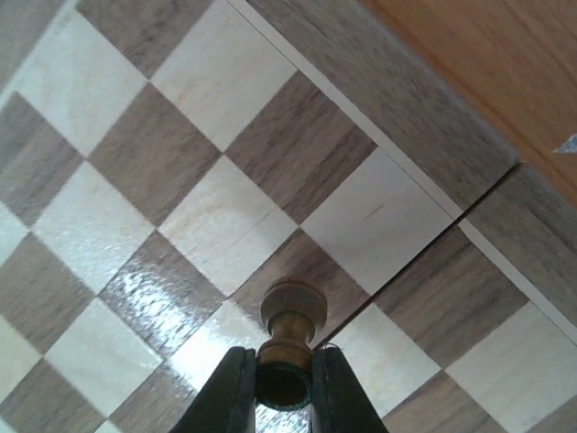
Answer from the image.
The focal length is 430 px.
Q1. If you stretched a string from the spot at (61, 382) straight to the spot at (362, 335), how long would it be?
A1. About 0.101 metres

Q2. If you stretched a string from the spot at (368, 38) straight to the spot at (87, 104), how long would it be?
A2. About 0.082 metres

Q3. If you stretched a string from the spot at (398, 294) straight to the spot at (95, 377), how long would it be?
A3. About 0.100 metres

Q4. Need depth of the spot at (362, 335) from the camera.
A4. About 0.124 metres

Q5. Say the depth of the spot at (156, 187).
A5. About 0.126 metres

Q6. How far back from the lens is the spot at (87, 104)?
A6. About 0.125 metres

